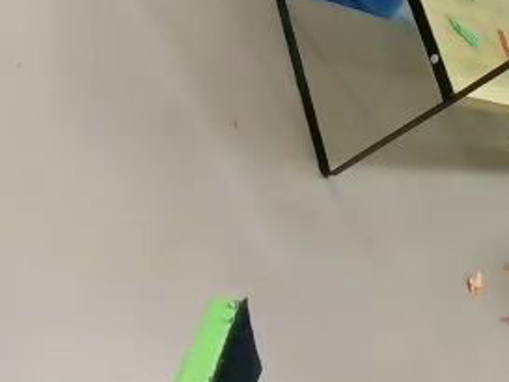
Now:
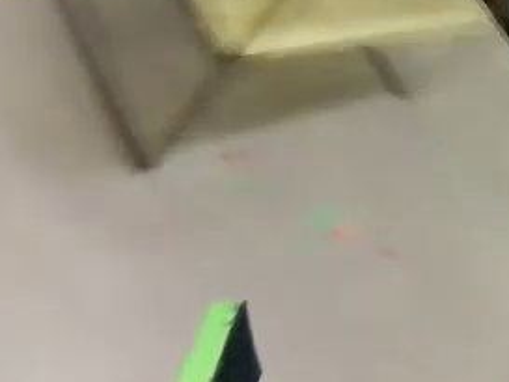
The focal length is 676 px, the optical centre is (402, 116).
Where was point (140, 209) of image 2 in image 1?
[315, 211]
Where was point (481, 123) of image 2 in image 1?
out of view
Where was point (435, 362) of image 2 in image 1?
out of view
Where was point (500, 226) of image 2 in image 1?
out of view
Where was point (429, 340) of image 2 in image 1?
out of view
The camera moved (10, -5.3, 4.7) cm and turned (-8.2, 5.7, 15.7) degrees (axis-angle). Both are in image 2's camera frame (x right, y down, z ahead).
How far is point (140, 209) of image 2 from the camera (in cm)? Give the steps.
Match in image 1: (315, 211)
Lens distortion: too large to triangulate
Depth by eye ≈ 53.8 cm
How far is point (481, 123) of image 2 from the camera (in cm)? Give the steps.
Match in image 1: out of view, so can't triangulate
Depth by eye ≈ 97.8 cm
